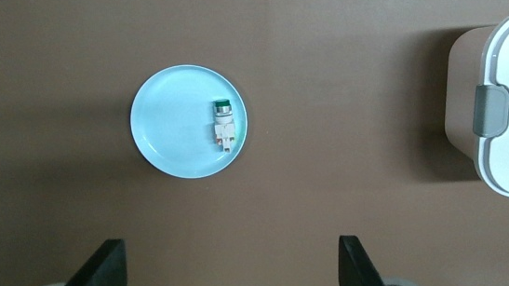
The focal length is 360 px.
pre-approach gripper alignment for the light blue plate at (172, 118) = 12.6 centimeters to the left; 1.0 centimeters up
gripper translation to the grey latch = 29.3 centimeters to the right; 5.2 centimeters up; 27.2 centimeters forward
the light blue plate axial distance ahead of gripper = 41.9 centimeters
